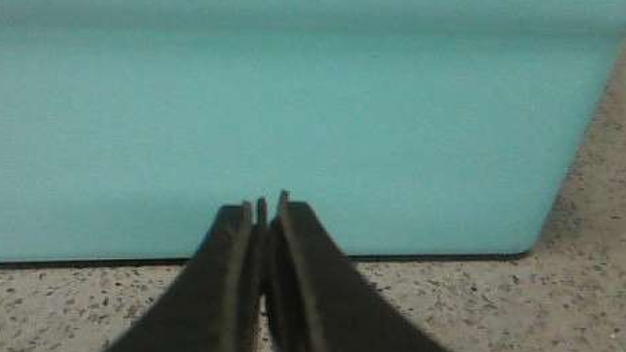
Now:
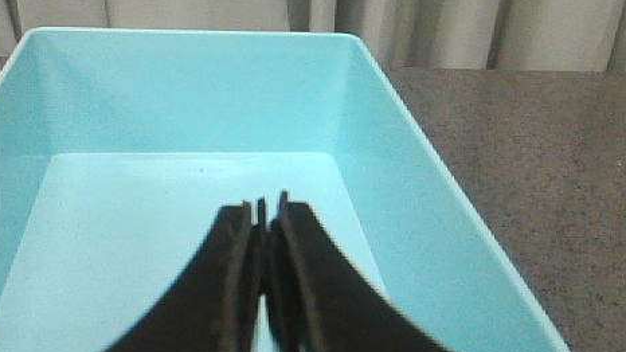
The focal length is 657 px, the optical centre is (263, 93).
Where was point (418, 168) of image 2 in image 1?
out of view
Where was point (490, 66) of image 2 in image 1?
out of view
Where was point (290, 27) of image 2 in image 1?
out of view
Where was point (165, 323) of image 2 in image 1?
on the gripper
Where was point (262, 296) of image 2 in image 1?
on the gripper
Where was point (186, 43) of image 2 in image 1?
out of view
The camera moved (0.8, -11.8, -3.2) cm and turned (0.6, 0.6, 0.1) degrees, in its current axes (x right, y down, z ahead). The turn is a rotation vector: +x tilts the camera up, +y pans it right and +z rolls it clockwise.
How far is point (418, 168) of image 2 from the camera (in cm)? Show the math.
In image 1: out of view, so can't triangulate
Depth ≈ 35.2 cm
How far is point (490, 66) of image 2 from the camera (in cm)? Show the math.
In image 1: out of view, so can't triangulate
Depth ≈ 75.4 cm
